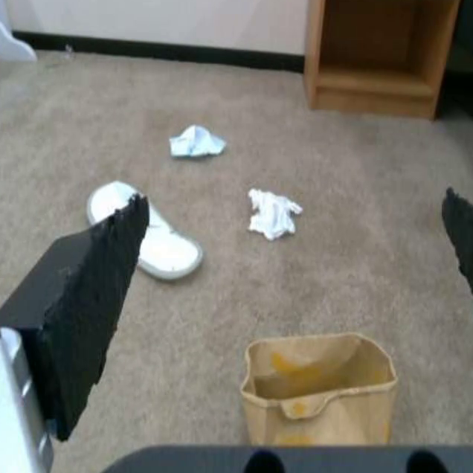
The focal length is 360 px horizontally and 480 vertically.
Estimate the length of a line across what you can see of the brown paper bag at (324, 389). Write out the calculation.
Actual span ≈ 16.0 cm
Edge pixels: (241, 389), (396, 389)
Apparent span = 396 − 241 = 155 px
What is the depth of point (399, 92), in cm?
114.7
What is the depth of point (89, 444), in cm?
40.5
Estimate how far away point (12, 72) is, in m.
1.223
